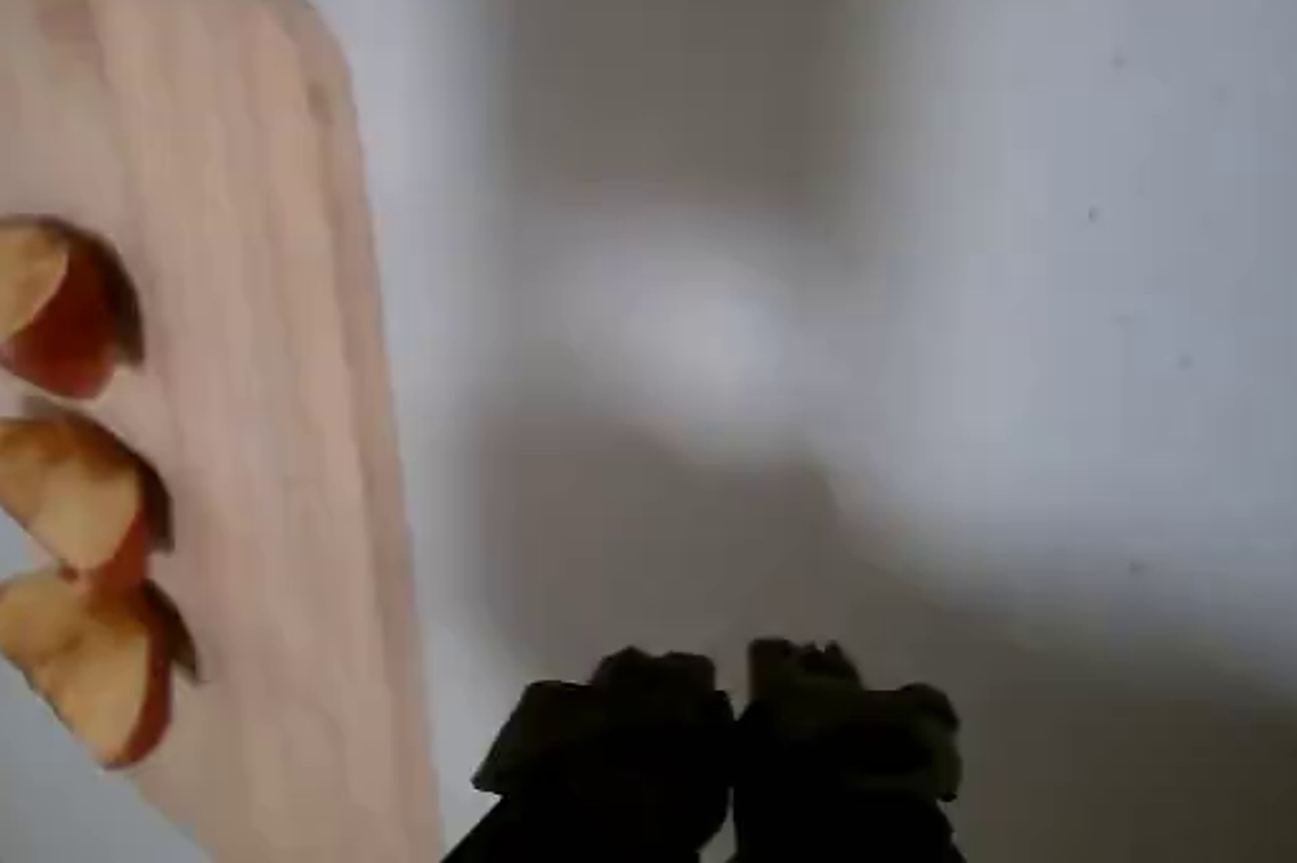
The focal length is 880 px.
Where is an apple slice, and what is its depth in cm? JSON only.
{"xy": [85, 645], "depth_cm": 15.9}
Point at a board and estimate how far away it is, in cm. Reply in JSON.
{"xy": [176, 120], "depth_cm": 12.5}
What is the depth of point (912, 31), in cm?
6.9
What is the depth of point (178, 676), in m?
0.190
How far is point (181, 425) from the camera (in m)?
0.152
